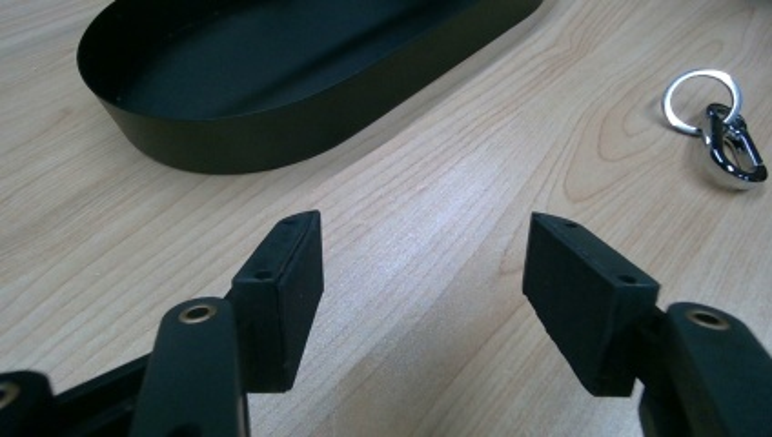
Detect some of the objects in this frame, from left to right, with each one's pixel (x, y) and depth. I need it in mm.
- black oval tray: [204, 86], 209 mm
- silver metal keychain: [729, 155], 162 mm

